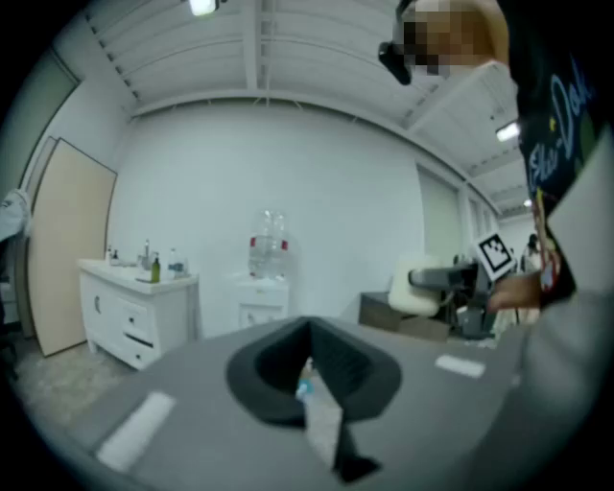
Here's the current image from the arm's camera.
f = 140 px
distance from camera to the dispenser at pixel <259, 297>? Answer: approximately 770 mm
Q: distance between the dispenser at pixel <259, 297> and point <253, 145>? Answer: approximately 1402 mm
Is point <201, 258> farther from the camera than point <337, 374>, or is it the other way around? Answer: point <201, 258>
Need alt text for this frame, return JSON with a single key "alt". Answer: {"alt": "Fisheye view of a white-walled room with a sink cabinet, a tan door panel and a person standing at the right"}
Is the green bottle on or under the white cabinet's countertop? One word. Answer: On
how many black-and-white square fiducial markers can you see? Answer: just one
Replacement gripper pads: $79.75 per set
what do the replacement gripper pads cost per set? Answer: The replacement gripper pads cost $79.75 per set.
